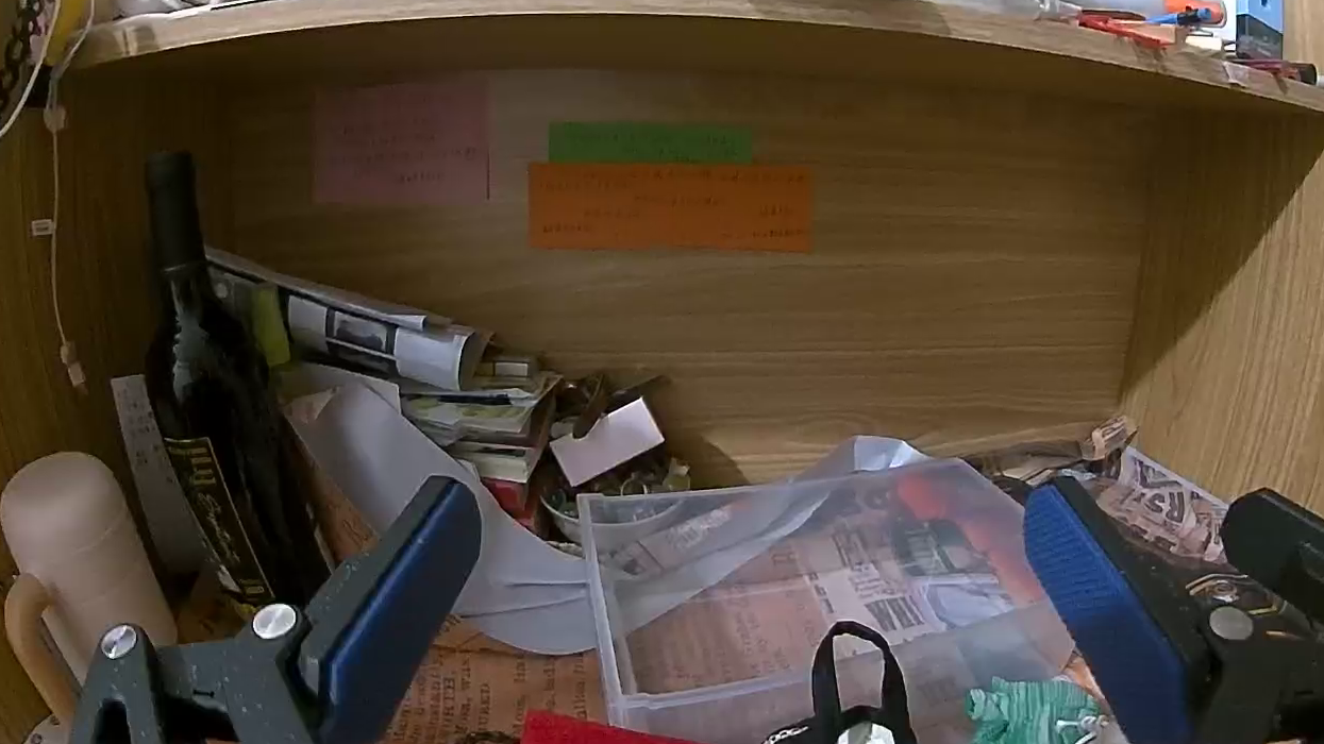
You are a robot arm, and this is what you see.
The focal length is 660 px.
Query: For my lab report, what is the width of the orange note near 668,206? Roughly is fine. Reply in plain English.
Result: 61mm
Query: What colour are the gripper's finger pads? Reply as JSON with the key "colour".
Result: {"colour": "blue"}
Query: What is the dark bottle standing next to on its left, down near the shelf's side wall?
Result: The dark bottle is next to a pale, rounded jug-like item with a handle.
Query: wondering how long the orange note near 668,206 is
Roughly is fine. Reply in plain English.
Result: Approximately 206mm.
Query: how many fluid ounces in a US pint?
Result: 16 fluid ounces
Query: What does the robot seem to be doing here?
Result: The open gripper seems to be reaching into a cluttered shelf, maybe to pick something up or tidy, but the exact task isn't clear.
